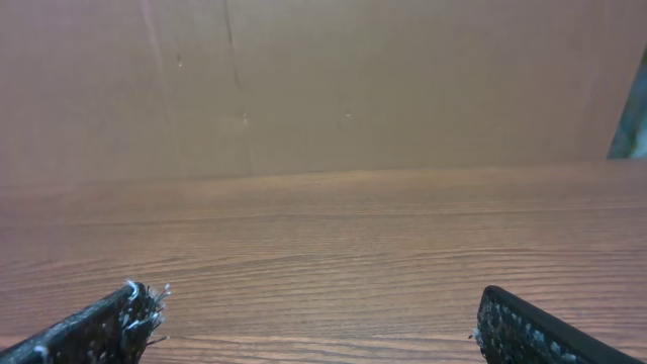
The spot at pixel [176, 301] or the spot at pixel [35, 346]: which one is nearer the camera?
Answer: The spot at pixel [35, 346].
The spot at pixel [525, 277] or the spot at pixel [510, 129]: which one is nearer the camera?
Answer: The spot at pixel [525, 277].
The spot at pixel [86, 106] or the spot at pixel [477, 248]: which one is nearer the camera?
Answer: The spot at pixel [477, 248].
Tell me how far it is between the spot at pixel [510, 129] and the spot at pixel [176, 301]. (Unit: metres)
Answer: 0.598 m.
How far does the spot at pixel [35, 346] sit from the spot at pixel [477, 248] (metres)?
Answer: 0.421 m.
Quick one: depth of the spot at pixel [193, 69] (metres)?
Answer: 0.581 m.
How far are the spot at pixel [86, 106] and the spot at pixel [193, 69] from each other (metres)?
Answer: 0.232 m.
